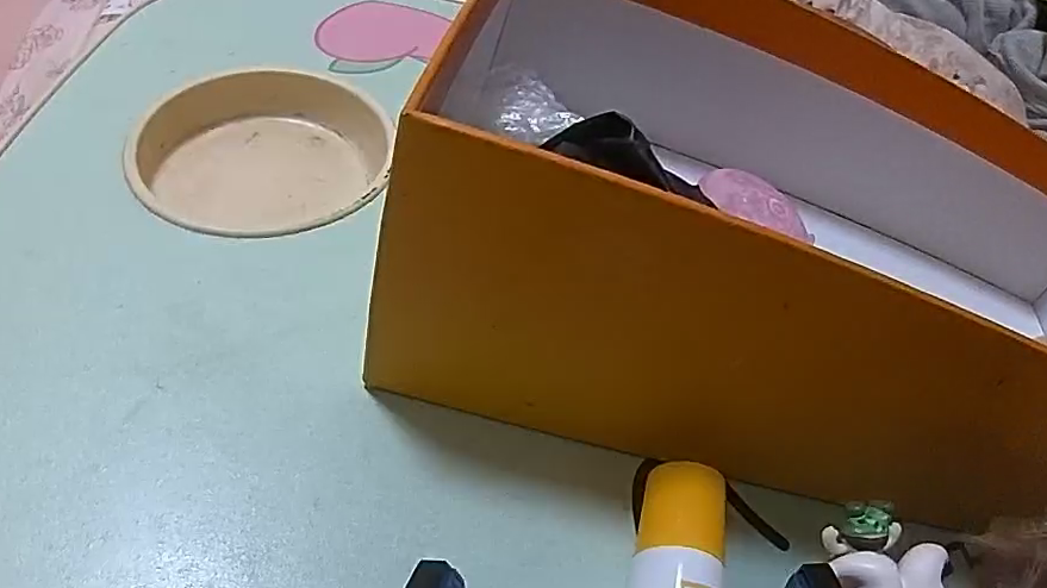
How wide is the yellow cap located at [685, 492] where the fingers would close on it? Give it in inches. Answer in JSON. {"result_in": 0.6}
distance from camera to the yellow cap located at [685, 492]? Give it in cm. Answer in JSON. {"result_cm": 14.4}
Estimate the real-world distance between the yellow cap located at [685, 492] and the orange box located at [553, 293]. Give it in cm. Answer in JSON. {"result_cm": 4.7}
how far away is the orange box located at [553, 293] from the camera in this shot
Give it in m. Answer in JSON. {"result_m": 0.129}
